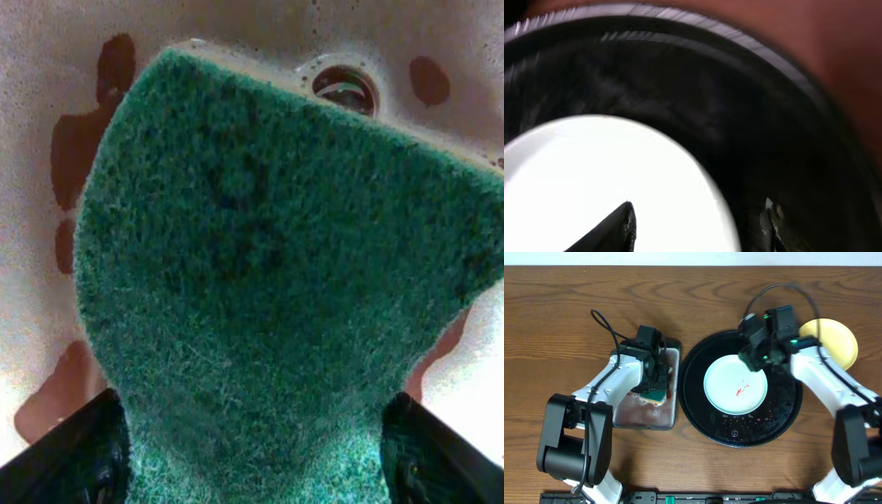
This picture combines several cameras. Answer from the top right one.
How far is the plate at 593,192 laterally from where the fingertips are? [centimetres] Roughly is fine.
left: 7
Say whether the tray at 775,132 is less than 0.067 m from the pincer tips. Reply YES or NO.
NO
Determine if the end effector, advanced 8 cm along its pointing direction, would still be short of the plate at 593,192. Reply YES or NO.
NO
